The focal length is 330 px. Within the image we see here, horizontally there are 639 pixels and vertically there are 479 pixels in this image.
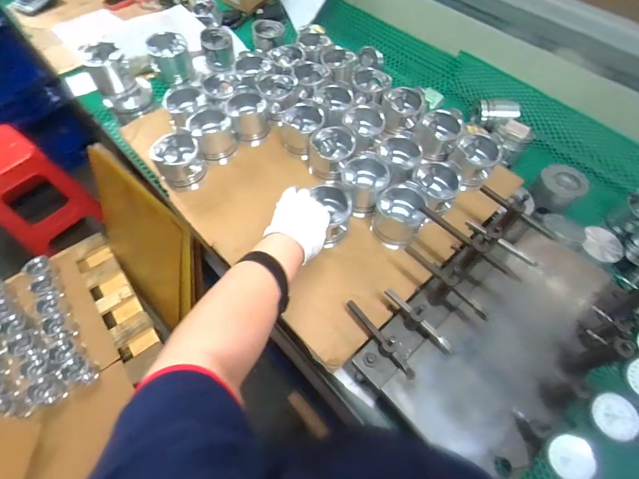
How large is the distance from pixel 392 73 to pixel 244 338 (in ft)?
3.990

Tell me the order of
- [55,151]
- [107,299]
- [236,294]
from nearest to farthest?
[236,294] → [107,299] → [55,151]

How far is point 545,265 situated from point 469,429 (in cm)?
38.8

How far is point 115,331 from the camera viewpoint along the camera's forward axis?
4.612 ft

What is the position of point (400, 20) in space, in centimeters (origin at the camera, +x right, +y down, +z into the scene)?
(32.3, -87.6, 133.5)

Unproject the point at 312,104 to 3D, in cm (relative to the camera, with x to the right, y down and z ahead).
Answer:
(-1.4, -28.4, 70.2)

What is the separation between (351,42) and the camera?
1.316 m

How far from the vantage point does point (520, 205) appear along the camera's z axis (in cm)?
59.4

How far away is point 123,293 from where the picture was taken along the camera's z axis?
151.3cm

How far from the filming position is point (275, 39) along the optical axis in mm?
1074

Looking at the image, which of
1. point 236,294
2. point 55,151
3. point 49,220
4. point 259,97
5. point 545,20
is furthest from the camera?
point 55,151

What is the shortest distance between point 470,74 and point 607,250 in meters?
0.652

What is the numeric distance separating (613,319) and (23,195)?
2.108 metres

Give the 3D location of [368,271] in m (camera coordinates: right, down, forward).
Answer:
(0.092, 0.060, 0.629)

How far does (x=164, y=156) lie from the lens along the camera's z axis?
68.4cm

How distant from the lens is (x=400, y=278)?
0.616 meters

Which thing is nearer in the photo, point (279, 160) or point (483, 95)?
point (279, 160)

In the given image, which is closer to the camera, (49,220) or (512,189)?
(512,189)

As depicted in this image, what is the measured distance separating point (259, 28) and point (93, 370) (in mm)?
1400

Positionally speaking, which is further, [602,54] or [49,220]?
[49,220]

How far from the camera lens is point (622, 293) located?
0.582 meters

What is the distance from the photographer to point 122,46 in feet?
3.956

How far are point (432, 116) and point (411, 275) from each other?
0.396 meters
